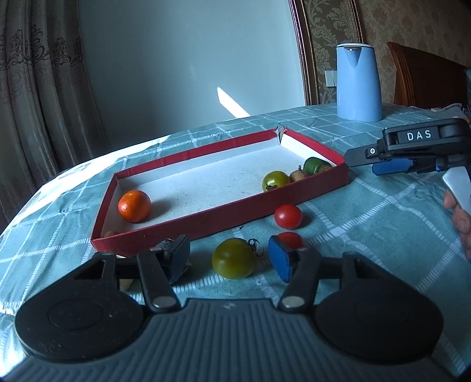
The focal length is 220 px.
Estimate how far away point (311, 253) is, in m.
0.092
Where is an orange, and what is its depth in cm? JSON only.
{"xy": [134, 206], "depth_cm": 24.6}
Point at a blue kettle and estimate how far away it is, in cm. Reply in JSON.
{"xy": [358, 88], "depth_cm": 48.5}
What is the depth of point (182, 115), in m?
1.172
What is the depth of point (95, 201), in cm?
33.5
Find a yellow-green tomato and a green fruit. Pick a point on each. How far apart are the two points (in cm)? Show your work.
Yellow-green tomato: at (234, 259), depth ≈ 15.6 cm
Green fruit: at (275, 179), depth ≈ 24.5 cm
Offset across the image ≈ 7.8 cm
Depth offset = 24.5 - 15.6 = 8.9 cm
Straight-line distance = √(offset across the image² + depth offset²) = √(7.8² + 8.9²) = 11.8 cm
